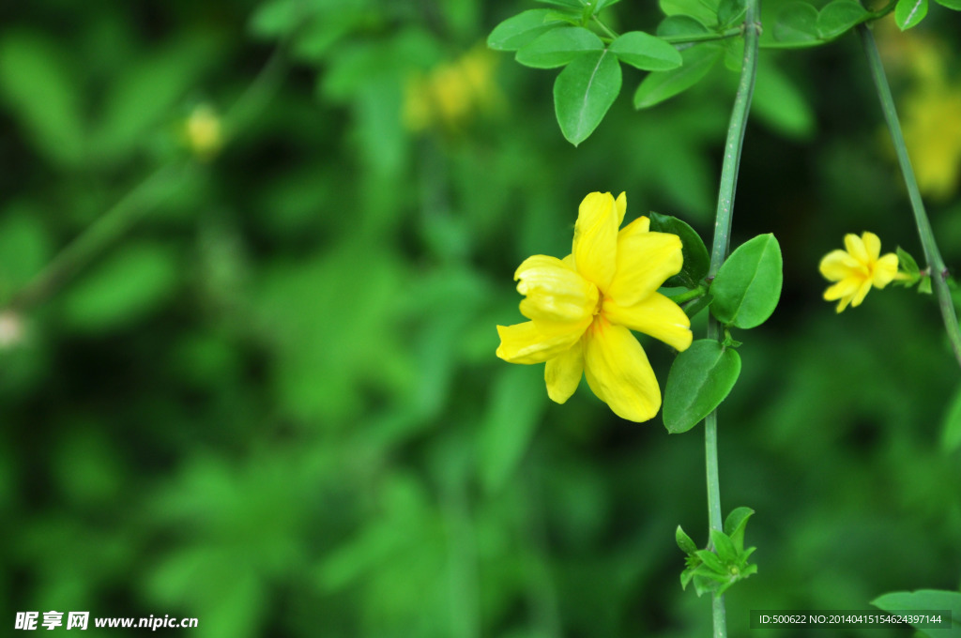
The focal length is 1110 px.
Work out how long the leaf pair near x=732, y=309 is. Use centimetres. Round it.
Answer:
~4 cm.
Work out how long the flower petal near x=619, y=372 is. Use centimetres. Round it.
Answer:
~2 cm.
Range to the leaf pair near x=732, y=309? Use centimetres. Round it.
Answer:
~21 cm.
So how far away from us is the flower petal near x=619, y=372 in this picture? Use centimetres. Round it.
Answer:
~21 cm.
